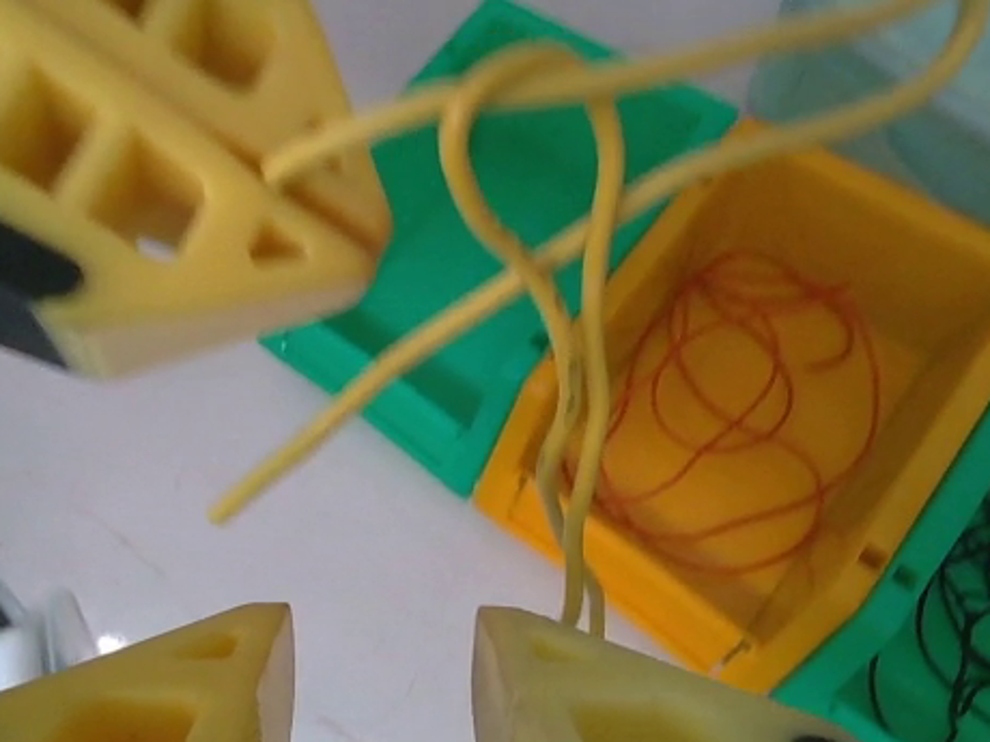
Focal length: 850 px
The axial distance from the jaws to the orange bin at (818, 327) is 0.26 m.
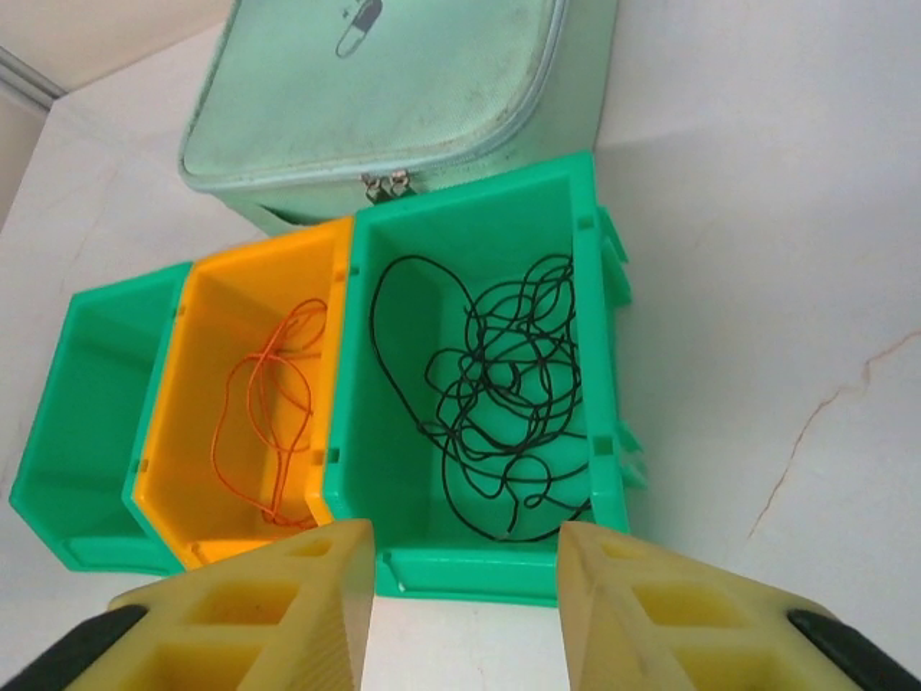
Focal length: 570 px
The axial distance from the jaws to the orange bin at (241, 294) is 0.25 m.
